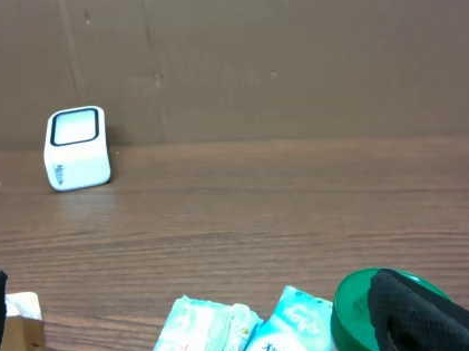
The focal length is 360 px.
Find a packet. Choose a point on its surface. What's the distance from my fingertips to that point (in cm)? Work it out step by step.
Where the fingertips would meet: at (195, 285), depth ≈ 9.5 cm
Packet: at (207, 329), depth ≈ 26.7 cm
Forward = object depth - fingertip depth = 26.7 - 9.5 = 17.2 cm
Right of the fingertips ≈ 0.9 cm
Down from the fingertips ≈ 9.6 cm
Straight-line distance = √(forward² + right² + down²) = √(17.2² + 0.9² + 9.6²) = 19.7 cm
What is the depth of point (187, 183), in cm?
51.5
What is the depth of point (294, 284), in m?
0.326
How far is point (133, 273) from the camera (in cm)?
36.1
